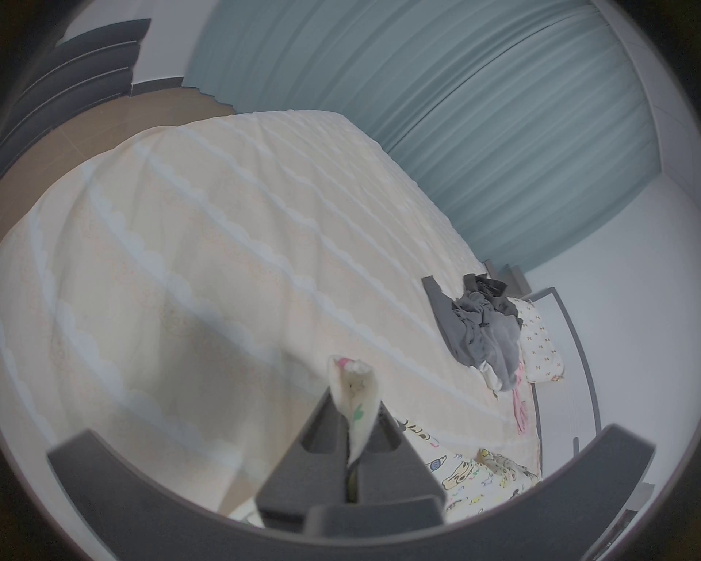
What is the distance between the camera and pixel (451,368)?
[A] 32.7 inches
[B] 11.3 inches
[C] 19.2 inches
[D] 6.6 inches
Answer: B
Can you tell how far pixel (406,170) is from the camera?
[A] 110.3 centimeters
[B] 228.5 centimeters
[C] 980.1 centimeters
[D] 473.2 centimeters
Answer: A
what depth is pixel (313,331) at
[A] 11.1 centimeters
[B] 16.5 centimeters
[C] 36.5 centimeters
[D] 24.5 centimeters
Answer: B
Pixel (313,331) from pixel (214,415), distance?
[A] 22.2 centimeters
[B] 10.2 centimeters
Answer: B
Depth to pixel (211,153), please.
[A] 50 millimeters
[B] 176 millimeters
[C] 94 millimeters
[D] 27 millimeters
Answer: B
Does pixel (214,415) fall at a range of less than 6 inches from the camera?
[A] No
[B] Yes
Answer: B
